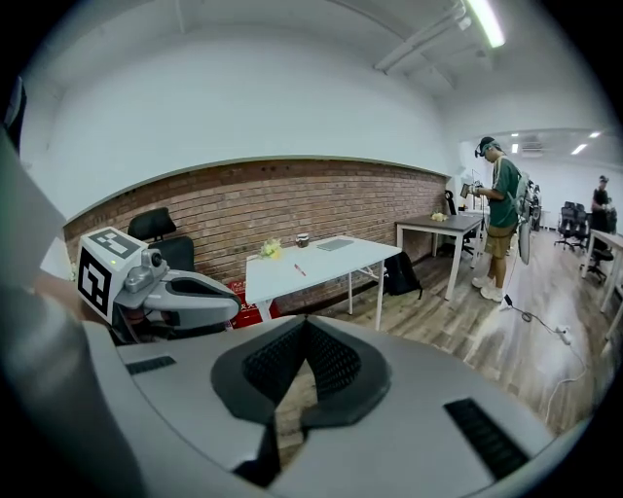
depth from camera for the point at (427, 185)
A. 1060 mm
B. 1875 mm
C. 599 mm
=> B. 1875 mm
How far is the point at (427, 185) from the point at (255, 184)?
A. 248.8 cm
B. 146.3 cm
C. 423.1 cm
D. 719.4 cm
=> A. 248.8 cm
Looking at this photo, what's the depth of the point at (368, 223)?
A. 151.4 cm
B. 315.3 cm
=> A. 151.4 cm
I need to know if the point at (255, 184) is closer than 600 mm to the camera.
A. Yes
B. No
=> B. No
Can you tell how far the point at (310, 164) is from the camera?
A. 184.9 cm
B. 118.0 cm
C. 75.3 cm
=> B. 118.0 cm
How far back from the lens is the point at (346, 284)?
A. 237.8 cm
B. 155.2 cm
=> B. 155.2 cm
